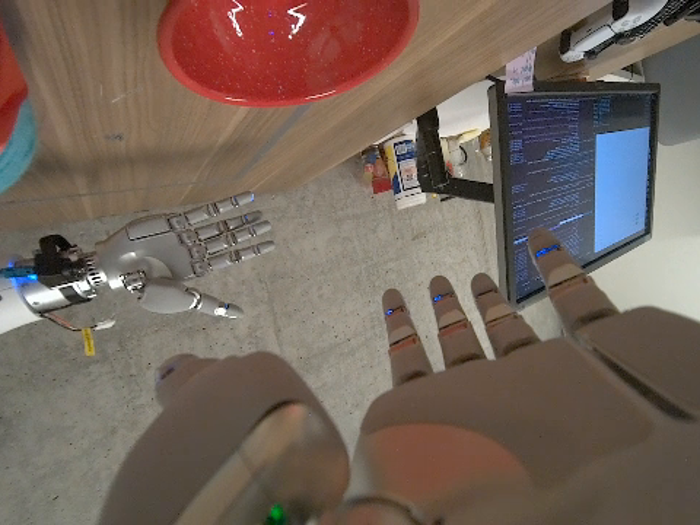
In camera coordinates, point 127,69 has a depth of 304 millimeters.
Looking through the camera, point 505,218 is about 544 millimeters away.
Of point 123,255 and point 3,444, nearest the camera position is point 123,255.
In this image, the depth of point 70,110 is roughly 348 millimeters.
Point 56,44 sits 261 millimeters from the camera.
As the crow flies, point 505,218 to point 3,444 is 1034 millimeters.
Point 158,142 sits 466 millimeters from the camera.
